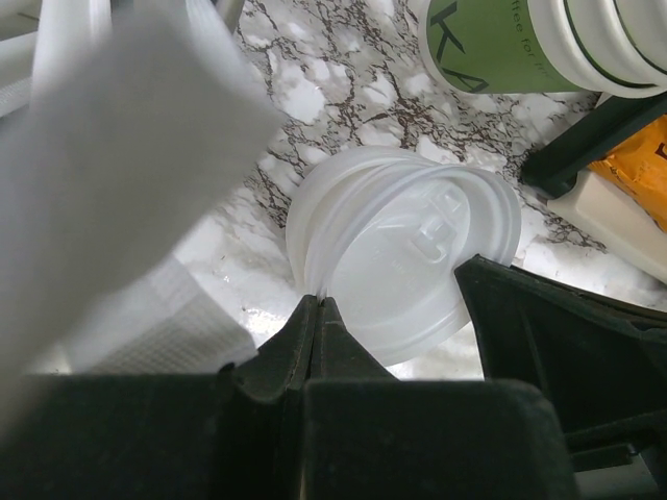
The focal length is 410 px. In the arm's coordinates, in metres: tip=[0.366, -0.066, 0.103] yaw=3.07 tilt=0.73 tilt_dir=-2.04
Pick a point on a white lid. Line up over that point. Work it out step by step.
White lid: at (403, 221)
Going straight down, the gripper lands at: (273, 256)
Error right in the image ≈ 0.037 m
Error up in the image ≈ 0.029 m
Image right, in the arm's axes = (cos(yaw), sin(yaw)) = (cos(3.07), sin(3.07)) = (-0.997, 0.072)
Image up, in the arm's axes = (-sin(yaw), cos(yaw)) = (-0.072, -0.997)
Move = error right × image right + error up × image up = 0.037 × (-0.997, 0.072) + 0.029 × (-0.072, -0.997) = (-0.039, -0.026) m
Goal = tip + move = (0.366, -0.066) + (-0.039, -0.026) = (0.327, -0.092) m
Length of the move = √((-0.039)² + (-0.026)²) = 0.047 m
Already lined up (within 0.02 m)? 0.047 ≥ 0.02, so no
